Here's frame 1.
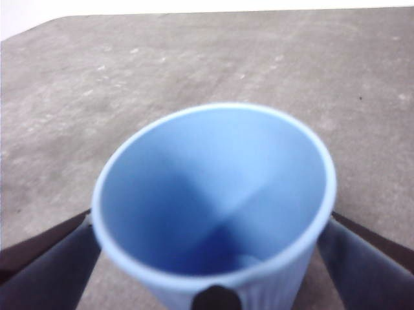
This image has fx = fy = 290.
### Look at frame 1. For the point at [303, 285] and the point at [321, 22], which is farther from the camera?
The point at [321, 22]

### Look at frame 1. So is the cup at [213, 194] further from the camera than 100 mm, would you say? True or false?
True

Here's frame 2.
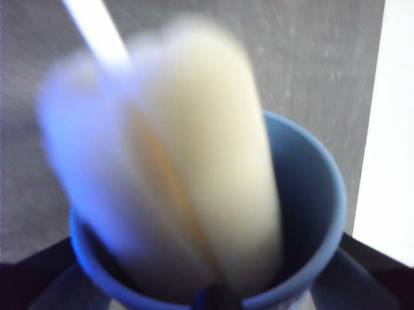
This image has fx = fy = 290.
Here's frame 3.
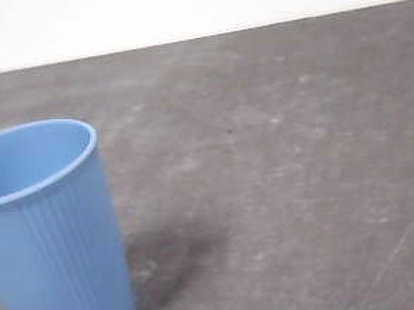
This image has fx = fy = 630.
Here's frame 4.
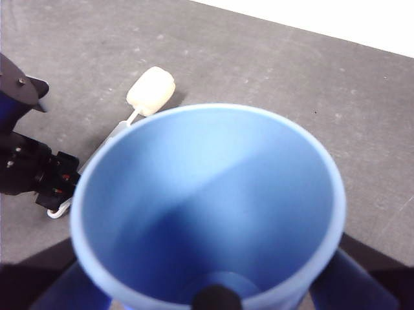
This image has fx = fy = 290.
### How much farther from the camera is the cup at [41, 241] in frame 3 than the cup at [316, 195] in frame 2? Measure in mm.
187 mm

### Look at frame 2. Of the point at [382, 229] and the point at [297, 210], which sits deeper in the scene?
The point at [382, 229]

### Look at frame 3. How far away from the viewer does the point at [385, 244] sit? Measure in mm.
341 mm

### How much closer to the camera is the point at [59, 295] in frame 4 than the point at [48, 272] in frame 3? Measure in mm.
218 mm

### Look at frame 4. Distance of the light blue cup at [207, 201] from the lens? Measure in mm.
129 mm

